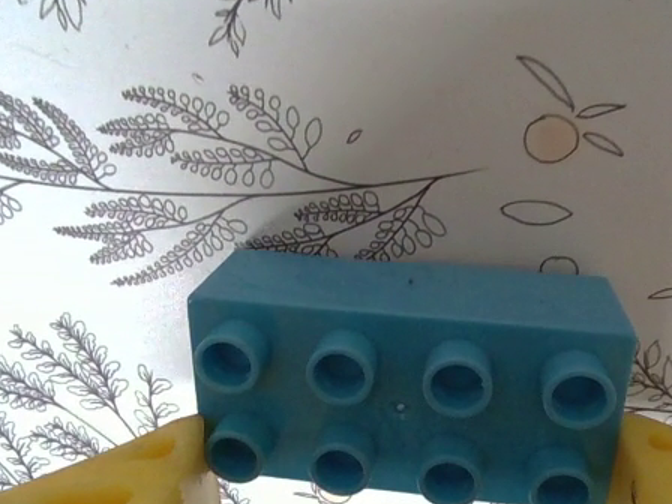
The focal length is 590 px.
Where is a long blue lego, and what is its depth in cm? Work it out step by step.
Location: (453, 384)
Opposite edges: (395, 489), (418, 265)
Apparent size = √((418 − 395)² + (489 − 265)²) = 225 px
Real size ≈ 3.5 cm
Distance = focal length × real size / apparent size = 590 × 3.5 / 225 = 9.2 cm
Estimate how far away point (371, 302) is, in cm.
8.4
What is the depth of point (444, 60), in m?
0.091
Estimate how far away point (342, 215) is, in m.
0.100
